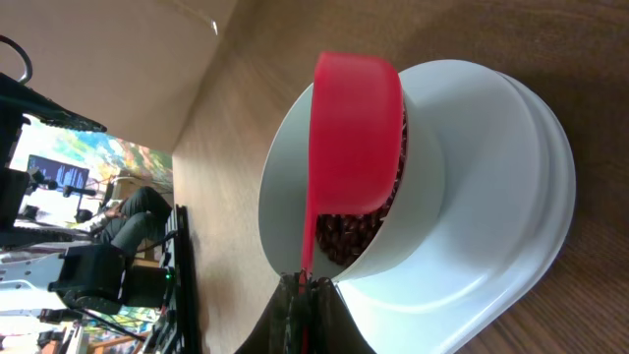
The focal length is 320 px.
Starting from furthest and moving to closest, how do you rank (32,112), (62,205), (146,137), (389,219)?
(62,205), (146,137), (32,112), (389,219)

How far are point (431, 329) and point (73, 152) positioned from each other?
110.09 inches

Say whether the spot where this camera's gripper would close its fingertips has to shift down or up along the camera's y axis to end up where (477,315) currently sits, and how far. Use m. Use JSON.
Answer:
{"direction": "down", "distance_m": 0.029}

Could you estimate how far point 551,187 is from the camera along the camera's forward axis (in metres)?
0.132

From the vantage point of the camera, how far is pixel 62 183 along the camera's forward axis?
2100 mm

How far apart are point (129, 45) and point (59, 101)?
23.4cm

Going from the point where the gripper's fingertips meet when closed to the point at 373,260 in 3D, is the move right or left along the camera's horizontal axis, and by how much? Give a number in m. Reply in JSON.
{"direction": "right", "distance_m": 0.027}

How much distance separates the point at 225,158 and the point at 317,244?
0.395m

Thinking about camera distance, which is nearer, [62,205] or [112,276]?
[112,276]

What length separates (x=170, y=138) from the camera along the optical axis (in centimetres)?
96.8

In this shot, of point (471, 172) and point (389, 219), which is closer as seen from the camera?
point (389, 219)

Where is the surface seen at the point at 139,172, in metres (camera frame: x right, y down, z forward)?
(-1.411, -0.030, 2.594)

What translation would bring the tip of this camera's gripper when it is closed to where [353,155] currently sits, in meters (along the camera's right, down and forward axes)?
(0.013, -0.041, 0.005)

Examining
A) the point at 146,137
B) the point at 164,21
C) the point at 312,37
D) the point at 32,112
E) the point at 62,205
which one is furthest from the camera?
the point at 62,205

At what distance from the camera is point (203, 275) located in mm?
492

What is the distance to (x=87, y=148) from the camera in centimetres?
237.2

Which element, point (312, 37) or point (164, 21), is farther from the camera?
point (164, 21)

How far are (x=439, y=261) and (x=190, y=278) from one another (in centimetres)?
47.5

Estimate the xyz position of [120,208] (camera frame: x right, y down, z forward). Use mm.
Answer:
(-1236, 212, 2047)

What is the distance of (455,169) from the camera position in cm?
15.4

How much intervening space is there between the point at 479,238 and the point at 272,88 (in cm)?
39.6

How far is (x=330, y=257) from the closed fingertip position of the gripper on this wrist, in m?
0.101

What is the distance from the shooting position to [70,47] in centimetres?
76.7

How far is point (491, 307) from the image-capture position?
0.468ft

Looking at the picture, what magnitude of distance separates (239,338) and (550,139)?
348 millimetres

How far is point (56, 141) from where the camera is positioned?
89.08 inches

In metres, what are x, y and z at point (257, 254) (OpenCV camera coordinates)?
(-0.064, 0.092, 0.375)
